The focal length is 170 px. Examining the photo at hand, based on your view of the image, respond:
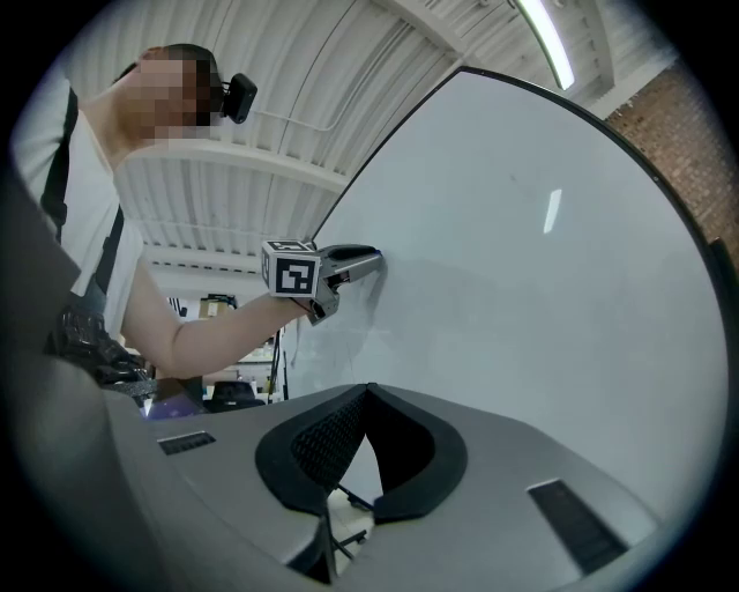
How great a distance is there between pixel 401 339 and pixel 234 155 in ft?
6.032

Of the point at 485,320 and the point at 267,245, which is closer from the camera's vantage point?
the point at 485,320

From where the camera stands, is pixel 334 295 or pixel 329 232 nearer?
pixel 334 295

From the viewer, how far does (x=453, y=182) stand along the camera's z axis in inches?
9.67

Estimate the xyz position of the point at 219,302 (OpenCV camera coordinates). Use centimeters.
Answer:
(-190.7, 11.7, 179.9)

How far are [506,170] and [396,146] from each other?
0.318 meters

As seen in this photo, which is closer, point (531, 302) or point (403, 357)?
point (531, 302)

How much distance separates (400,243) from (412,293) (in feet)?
0.342

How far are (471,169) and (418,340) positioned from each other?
11.32 inches

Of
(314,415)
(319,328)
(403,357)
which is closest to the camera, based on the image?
(314,415)

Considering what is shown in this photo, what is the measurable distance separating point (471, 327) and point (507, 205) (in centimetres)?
16.9

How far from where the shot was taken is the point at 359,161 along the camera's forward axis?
4.909ft

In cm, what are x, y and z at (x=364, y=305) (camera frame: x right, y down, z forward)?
(-1.4, 2.8, 38.2)

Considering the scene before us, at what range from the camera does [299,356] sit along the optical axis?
0.668m

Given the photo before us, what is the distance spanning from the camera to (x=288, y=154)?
4.185ft

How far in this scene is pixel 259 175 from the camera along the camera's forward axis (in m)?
1.345

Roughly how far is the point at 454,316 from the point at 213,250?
3.072m

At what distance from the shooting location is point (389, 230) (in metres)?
0.353

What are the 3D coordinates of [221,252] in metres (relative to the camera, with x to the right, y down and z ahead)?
(-2.218, -0.600, 2.082)

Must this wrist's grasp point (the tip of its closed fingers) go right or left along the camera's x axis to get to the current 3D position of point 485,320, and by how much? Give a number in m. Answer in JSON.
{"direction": "right", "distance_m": 0.149}

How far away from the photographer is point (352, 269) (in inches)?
11.07

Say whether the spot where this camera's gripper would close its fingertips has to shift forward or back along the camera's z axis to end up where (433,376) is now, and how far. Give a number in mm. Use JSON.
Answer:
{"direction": "forward", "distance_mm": 126}

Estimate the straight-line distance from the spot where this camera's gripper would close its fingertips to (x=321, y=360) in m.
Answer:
0.455

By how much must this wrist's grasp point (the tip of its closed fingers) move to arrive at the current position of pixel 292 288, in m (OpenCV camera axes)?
(-0.100, -0.059, 0.121)

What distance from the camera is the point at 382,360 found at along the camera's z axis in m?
0.315

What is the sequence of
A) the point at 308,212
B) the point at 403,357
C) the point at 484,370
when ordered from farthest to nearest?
the point at 308,212 > the point at 403,357 > the point at 484,370

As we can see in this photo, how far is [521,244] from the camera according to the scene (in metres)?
0.165
